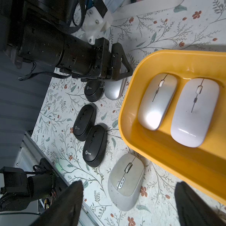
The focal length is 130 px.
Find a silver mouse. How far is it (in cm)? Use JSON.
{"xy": [157, 100], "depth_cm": 25.0}
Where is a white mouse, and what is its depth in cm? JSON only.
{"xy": [193, 110], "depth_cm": 21.3}
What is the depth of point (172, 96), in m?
0.245
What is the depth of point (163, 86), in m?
0.251
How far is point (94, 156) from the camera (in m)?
0.313
